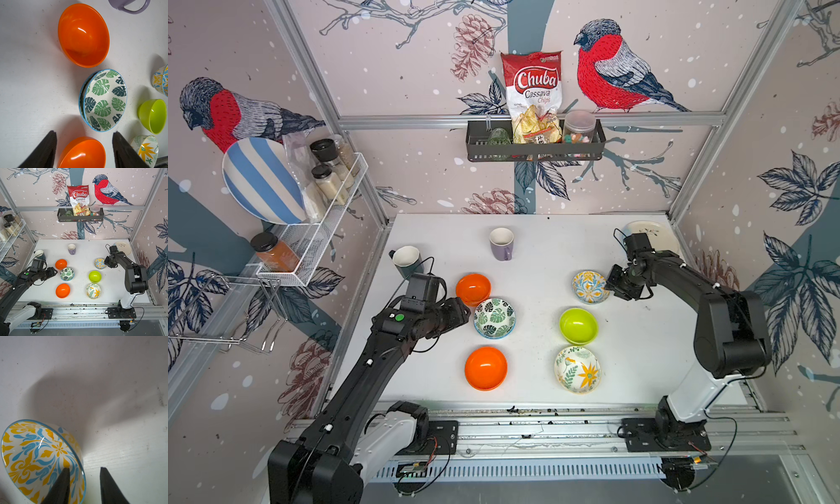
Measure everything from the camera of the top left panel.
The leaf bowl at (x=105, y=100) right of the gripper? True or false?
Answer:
true
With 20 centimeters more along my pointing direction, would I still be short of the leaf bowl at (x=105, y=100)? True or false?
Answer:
false
